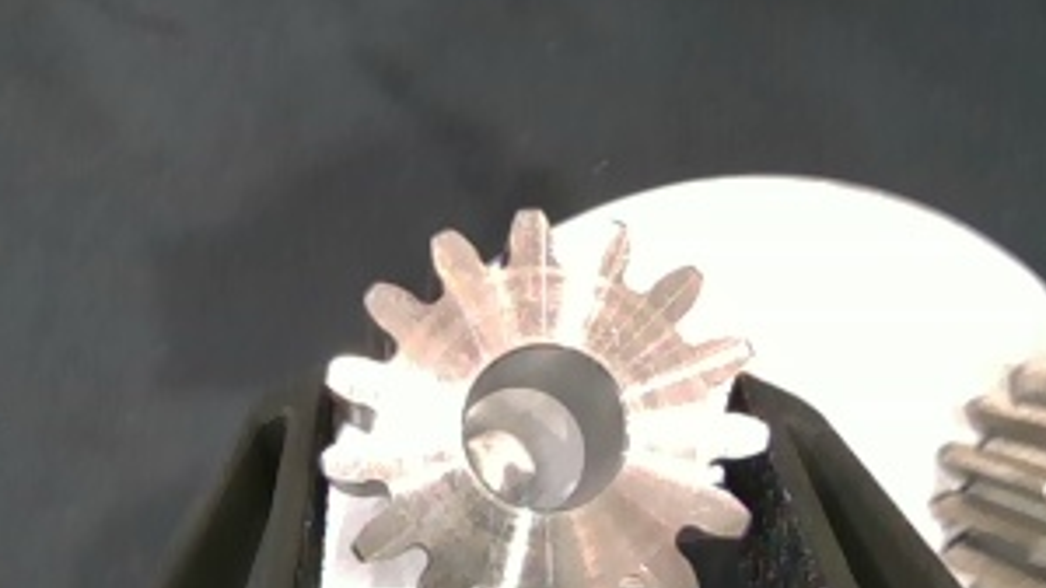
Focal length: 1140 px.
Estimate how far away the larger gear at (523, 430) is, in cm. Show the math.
True span: about 3.8 cm
Edge pixels: (332, 390), (719, 471)
Span in the image = sqrt((719 - 332)^2 + (471 - 390)^2) = 395 px
Depth = focal length * true span / span in the image = 1140 * 3.8 / 395 = 11.0 cm
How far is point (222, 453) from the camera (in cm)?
17.2
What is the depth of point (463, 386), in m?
0.109
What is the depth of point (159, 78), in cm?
16.3
